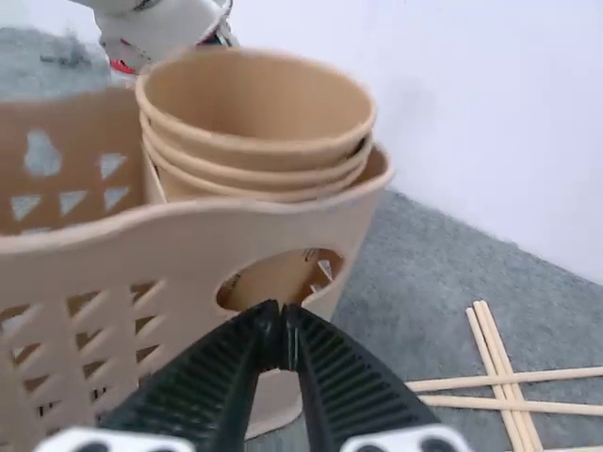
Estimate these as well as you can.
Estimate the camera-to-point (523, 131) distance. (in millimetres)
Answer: approximately 380mm
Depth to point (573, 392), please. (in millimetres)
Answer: approximately 302mm
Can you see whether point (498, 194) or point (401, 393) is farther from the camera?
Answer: point (498, 194)
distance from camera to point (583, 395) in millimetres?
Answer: approximately 301mm
